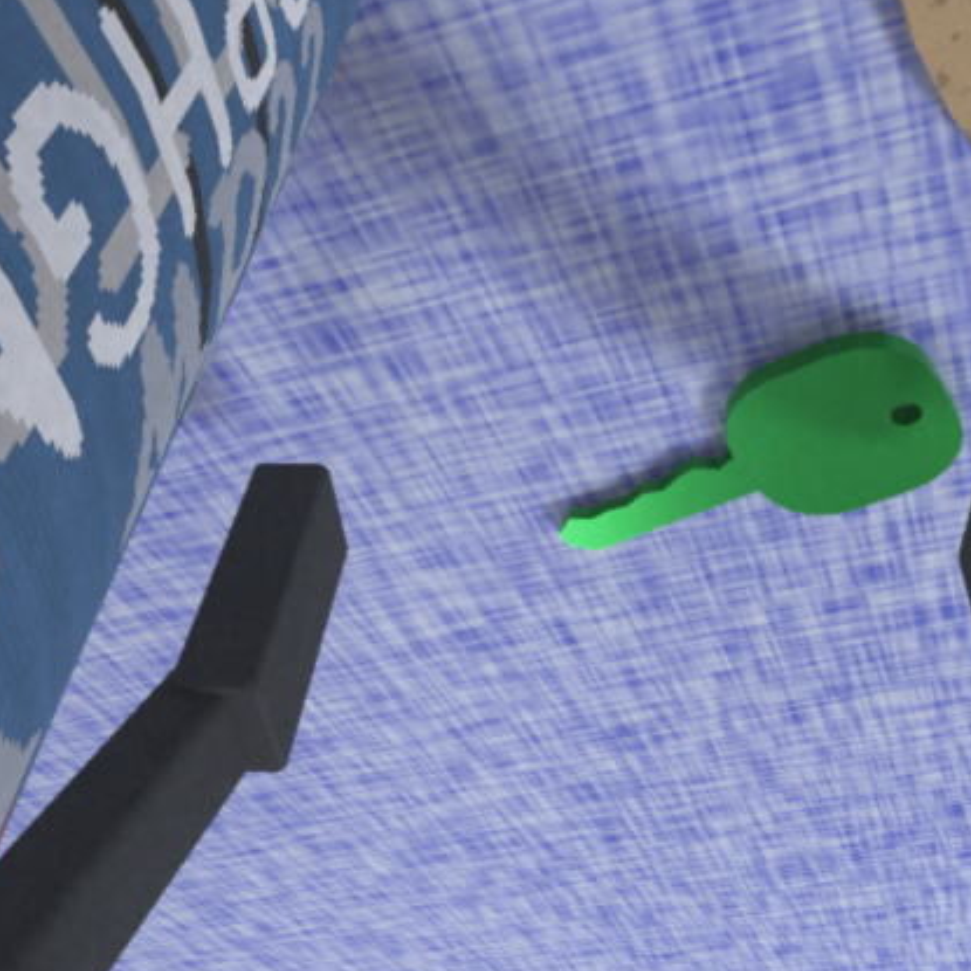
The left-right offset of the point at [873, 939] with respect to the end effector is 2 inches right.
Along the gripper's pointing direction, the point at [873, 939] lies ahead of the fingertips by 1 inch.
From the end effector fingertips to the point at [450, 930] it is 7 inches.
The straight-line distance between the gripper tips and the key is 1 inch.
